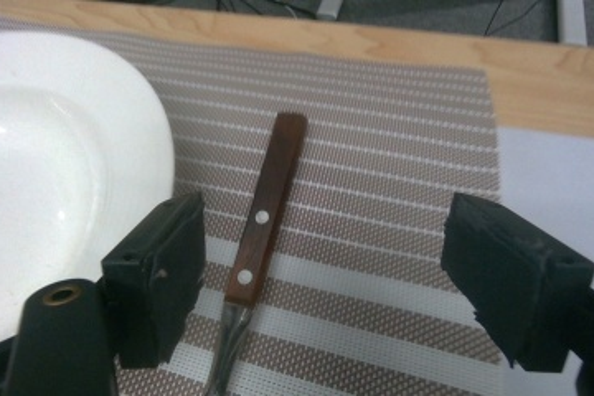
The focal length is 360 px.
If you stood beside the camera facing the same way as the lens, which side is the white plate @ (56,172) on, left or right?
left
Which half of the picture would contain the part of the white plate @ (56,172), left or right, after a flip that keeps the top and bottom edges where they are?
right
